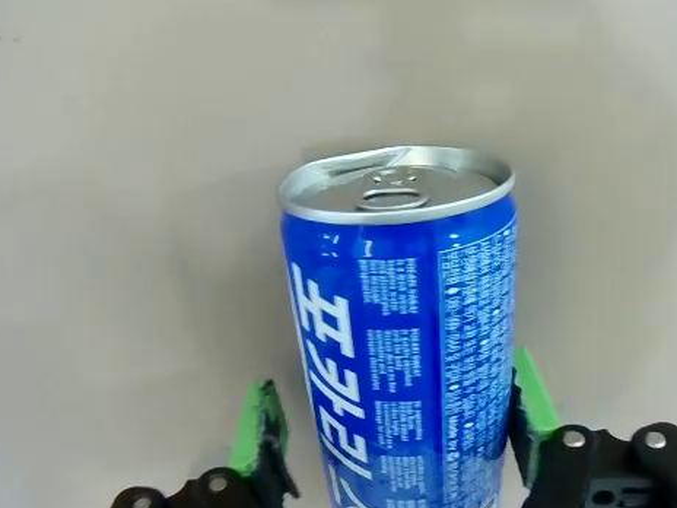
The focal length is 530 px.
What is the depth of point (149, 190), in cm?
13.7
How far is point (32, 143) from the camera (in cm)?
13.1
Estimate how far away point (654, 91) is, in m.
0.130
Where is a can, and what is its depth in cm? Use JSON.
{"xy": [400, 238], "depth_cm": 9.7}
